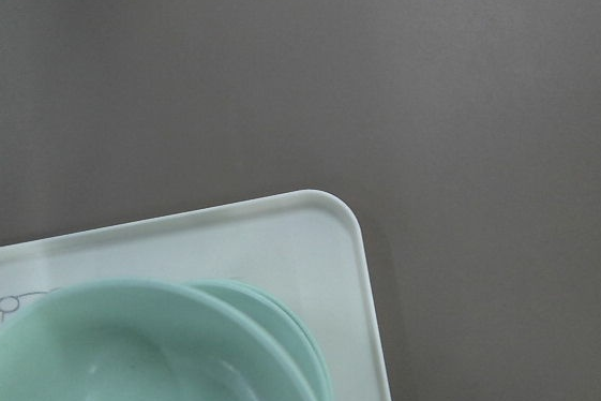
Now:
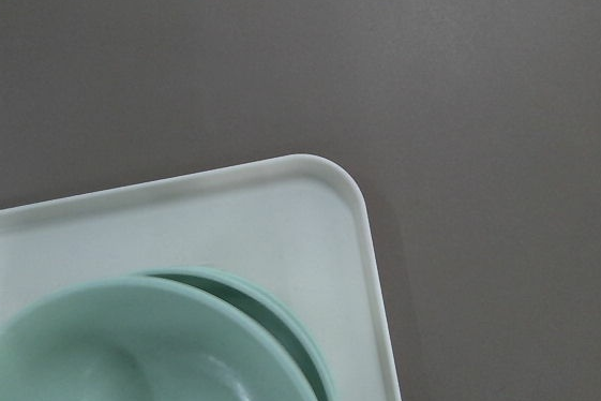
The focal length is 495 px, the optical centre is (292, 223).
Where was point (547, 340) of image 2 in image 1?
[514, 345]
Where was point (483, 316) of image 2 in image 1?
[459, 324]
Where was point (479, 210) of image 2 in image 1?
[456, 236]
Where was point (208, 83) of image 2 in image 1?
[237, 131]
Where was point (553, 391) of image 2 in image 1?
[518, 388]
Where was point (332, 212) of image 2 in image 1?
[335, 236]
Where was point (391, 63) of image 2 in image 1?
[385, 114]
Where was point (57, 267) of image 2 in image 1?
[118, 278]
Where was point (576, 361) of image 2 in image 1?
[538, 363]
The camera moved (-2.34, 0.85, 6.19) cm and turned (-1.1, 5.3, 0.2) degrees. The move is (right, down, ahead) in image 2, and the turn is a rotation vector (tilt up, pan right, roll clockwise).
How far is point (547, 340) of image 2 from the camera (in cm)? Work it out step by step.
Match in image 1: (514, 345)
Lens distortion: small
With the camera's turn undone = (514, 345) rotated by (1.1, -5.3, -0.2) degrees = (461, 330)
Disparity in x = 461 − 547 = -86 px
Pixels from centre = 461 − 292 = 169 px
Depth = (focal length × move right − pixels from centre × move ahead) / disparity = (495 × (-2.34) − 169 × 6.19) / (-86) = (-1158.3 − 1046.11) / (-86) = -2204.41 / (-86) = 25.6 cm
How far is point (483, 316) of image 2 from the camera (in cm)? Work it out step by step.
Match in image 1: (459, 324)
Lens distortion: small
With the camera's turn undone = (459, 324) rotated by (1.1, -5.3, -0.2) degrees = (409, 311)
Disparity in x = 409 − 483 = -74 px
Pixels from centre = 409 − 292 = 117 px
Depth = (focal length × move right − pixels from centre × move ahead) / disparity = (495 × (-2.34) − 117 × 6.19) / (-74) = (-1158.3 − 724.23) / (-74) = -1882.53 / (-74) = 25.4 cm
